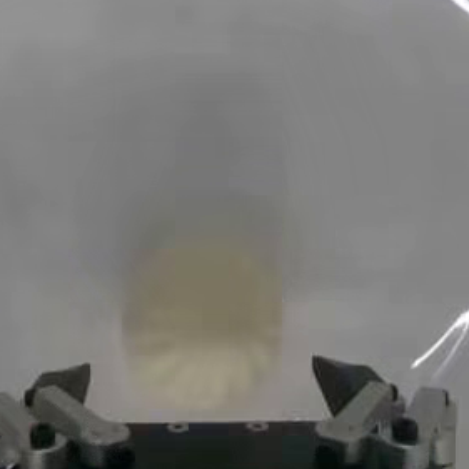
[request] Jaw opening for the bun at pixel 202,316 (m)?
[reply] That'd be about 0.082m.
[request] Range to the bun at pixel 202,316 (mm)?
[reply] Approximately 279mm.
